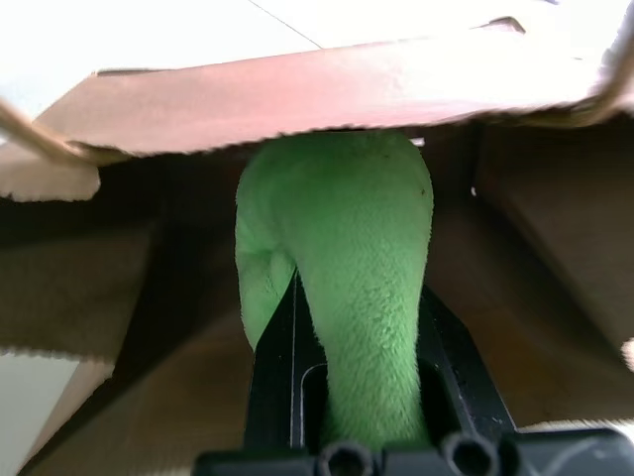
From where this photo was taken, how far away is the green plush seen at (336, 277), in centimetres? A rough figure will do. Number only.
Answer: 6
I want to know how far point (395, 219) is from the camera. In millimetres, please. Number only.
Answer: 65
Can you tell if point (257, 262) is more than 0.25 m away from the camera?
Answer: nope
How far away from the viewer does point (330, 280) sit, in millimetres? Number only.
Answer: 64
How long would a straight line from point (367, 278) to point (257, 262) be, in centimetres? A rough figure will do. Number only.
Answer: 5
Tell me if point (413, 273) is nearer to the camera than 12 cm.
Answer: yep
